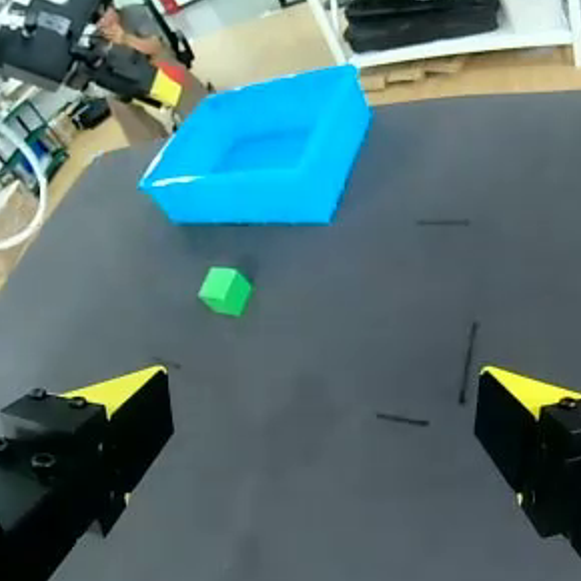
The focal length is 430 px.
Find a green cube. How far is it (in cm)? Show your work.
Position in the image: (227, 287)
Edges: (205, 280), (249, 300)
Apparent span = sqrt((249 - 205)^2 + (300 - 280)^2) = 48 px
Actual span ≈ 4.3 cm
Depth = focal length * actual span / apparent span = 430 * 4.3 / 48 = 38.5 cm
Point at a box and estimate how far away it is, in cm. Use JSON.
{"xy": [267, 149], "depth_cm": 51.6}
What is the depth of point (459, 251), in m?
0.320
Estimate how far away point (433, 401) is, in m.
0.251
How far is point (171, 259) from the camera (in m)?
0.457
